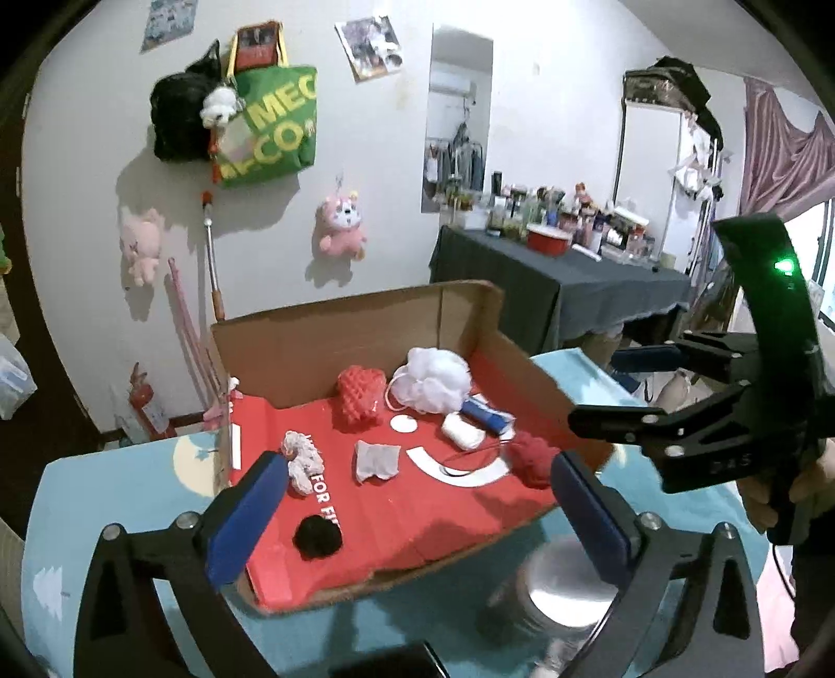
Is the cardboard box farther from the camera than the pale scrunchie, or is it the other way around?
The cardboard box.
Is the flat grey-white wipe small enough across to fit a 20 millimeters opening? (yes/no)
No.
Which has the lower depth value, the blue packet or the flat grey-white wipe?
The flat grey-white wipe.
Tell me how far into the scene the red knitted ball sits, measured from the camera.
306 millimeters.
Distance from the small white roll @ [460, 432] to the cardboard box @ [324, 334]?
189 millimeters.
